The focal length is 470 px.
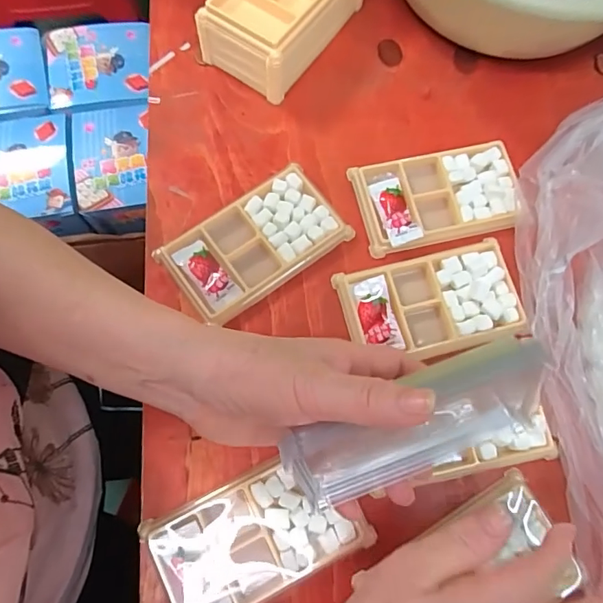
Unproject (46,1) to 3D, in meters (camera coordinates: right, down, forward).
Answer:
(-0.567, -0.668, 1.048)

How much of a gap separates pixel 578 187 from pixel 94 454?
42.0 cm

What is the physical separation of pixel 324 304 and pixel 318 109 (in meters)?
0.177

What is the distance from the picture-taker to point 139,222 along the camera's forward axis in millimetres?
715

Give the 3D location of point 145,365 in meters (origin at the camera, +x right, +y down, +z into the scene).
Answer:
(-0.083, 0.034, 0.252)

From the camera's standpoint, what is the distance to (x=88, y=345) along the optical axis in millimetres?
255

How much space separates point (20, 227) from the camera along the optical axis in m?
0.294

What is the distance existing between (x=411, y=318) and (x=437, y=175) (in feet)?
0.403

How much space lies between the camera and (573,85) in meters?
0.426

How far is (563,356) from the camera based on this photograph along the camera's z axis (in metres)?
0.327

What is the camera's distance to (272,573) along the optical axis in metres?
0.303

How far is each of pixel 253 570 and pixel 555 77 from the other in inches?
18.65

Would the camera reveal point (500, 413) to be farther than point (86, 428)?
No

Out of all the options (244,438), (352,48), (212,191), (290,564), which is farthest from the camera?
(352,48)

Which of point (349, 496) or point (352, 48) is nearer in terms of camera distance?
point (349, 496)

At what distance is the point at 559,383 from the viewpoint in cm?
32.7

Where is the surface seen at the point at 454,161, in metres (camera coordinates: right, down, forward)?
(0.128, -0.117, 0.394)

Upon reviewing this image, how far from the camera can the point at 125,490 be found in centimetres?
52.4

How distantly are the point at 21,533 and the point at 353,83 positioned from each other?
419 millimetres

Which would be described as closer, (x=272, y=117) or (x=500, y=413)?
(x=500, y=413)

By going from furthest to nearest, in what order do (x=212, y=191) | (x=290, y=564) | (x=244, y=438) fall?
(x=212, y=191) → (x=290, y=564) → (x=244, y=438)

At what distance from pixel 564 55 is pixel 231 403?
439 millimetres

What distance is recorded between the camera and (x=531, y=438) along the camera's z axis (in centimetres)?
33.1
